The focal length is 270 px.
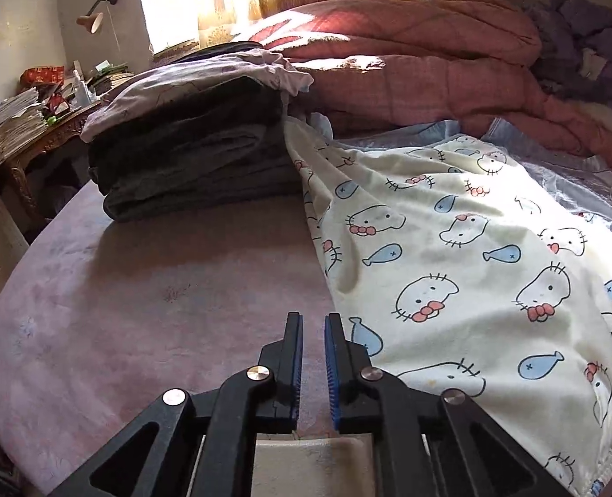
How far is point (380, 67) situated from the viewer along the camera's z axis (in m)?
0.350

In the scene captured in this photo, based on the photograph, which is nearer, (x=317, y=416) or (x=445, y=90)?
(x=317, y=416)

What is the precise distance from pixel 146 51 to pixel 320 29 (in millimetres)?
1255

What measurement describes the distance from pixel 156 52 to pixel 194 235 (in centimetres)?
146.5

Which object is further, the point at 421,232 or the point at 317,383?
the point at 421,232

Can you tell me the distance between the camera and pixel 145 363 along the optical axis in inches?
6.09

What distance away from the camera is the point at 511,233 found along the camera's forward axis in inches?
6.73

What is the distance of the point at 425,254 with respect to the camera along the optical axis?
189 millimetres

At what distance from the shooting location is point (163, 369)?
151mm

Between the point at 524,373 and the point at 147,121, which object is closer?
the point at 524,373

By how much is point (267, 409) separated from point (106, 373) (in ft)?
0.556

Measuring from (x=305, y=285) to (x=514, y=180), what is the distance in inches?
9.52

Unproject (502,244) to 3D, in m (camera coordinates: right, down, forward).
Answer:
(0.148, -0.003, 0.168)

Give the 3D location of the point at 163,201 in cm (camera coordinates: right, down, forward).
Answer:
(-17.6, -5.9, 30.2)

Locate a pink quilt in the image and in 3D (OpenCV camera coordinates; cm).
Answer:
[422,65], at (18.8, -29.6, 33.9)

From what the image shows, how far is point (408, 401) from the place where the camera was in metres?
0.062

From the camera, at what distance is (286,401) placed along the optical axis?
6.6cm

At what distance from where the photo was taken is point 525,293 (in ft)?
0.429
